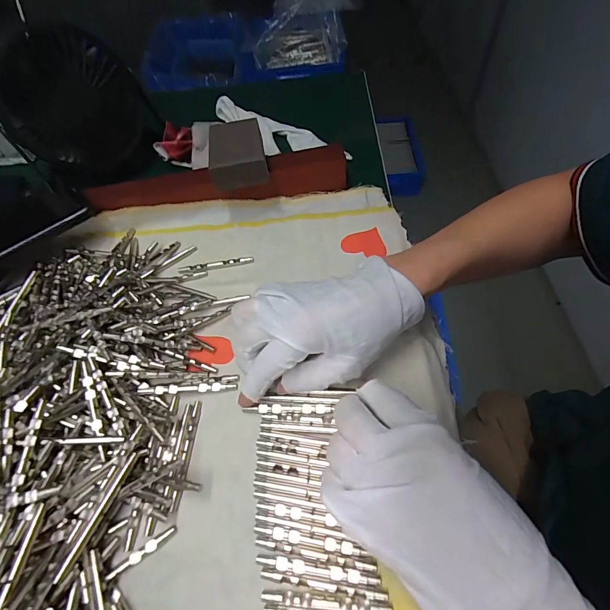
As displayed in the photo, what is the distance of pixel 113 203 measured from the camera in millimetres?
340

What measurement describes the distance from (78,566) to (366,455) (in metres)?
0.171

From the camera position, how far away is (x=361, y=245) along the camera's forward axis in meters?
0.326

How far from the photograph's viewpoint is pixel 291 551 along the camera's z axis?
204 mm

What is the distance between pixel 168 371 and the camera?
0.262 m

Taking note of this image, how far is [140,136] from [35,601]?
16.51 inches

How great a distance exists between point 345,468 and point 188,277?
8.53 inches

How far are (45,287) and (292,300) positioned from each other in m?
0.225

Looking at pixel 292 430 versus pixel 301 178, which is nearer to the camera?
pixel 292 430

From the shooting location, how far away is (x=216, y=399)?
25.8cm

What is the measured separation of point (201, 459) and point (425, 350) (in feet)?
0.575

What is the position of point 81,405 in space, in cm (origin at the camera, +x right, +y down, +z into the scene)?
(-15.0, 6.8, 24.0)

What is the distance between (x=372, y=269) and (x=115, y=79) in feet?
1.127

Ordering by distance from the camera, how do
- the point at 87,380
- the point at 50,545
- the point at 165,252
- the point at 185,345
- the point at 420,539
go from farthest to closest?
the point at 165,252, the point at 185,345, the point at 87,380, the point at 50,545, the point at 420,539

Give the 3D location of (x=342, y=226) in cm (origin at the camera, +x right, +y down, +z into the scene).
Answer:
(3.5, -7.5, 34.0)

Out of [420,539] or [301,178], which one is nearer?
[420,539]

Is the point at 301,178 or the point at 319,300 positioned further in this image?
the point at 301,178

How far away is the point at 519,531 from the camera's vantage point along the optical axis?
158 mm

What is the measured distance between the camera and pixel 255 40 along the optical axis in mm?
1101

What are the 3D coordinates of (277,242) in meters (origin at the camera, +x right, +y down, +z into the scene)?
(-0.026, -0.058, 0.335)

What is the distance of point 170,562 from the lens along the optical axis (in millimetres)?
207

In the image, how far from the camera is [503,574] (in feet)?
0.486

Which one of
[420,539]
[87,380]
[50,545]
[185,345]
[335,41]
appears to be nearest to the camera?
[420,539]
